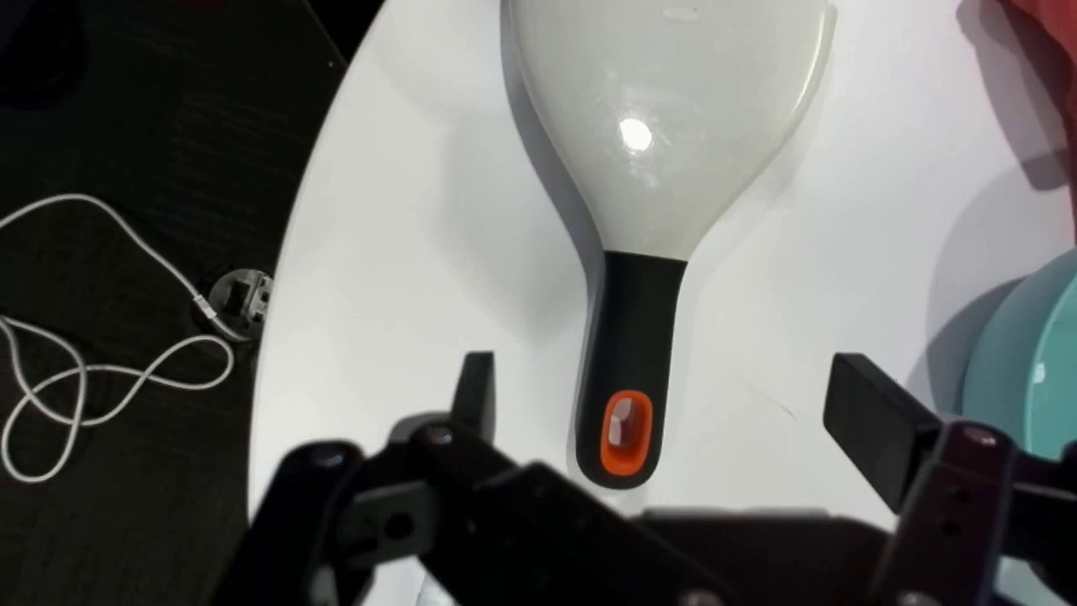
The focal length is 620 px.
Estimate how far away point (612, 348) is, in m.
0.266
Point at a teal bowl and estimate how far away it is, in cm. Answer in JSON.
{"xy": [1019, 396], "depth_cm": 24.0}
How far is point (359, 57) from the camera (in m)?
0.282
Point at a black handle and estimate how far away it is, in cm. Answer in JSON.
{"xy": [626, 369], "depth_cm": 26.5}
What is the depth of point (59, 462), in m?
0.969
